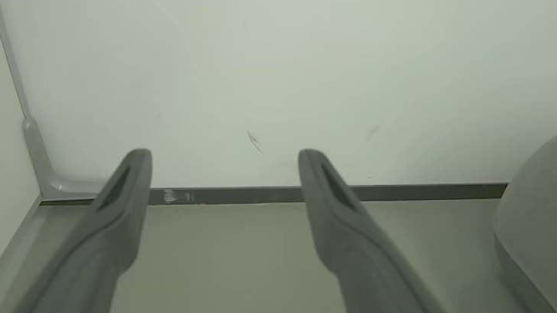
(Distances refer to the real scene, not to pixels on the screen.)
[INFO] Distance (the point at (523, 308), the point at (84, 26)): 1.004 m
[INFO] the point at (84, 26) camera range: 0.674 m
[INFO] the point at (224, 67) to the point at (259, 93) dist: 0.095 m
[INFO] lens-to-point at (224, 67) distance: 0.754 m
